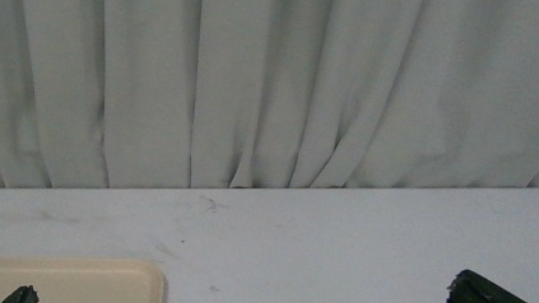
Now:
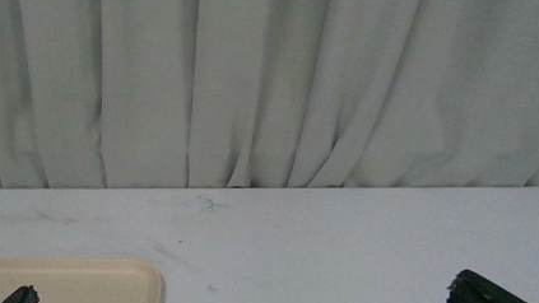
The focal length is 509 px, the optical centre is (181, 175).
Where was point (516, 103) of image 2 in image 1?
[519, 104]
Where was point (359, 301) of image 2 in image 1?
[362, 301]
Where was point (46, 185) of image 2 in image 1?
[49, 184]
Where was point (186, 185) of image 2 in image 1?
[188, 185]
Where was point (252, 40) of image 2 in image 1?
[255, 40]
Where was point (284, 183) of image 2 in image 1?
[286, 184]
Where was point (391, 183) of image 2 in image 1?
[394, 184]
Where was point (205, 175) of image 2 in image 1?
[208, 175]
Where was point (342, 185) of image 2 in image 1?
[344, 185]
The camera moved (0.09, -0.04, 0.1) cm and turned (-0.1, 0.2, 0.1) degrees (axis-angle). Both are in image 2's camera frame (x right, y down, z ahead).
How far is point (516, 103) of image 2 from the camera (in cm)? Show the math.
Match in image 1: (519, 104)
Lens distortion: small
Corrected for the turn = (519, 104) rotated by (0.1, -0.2, -0.1) degrees = (516, 103)
Parallax in x = 516 − 516 = 0 px, too small to triangulate
Depth by eye ≈ 54.5 cm
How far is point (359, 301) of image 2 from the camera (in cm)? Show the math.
Match in image 1: (362, 301)
Lens distortion: small
Corrected for the turn = (362, 301) rotated by (0.1, -0.2, -0.1) degrees = (360, 300)
Parallax in x = 360 − 359 = 1 px, too small to triangulate
Depth by eye ≈ 46.6 cm
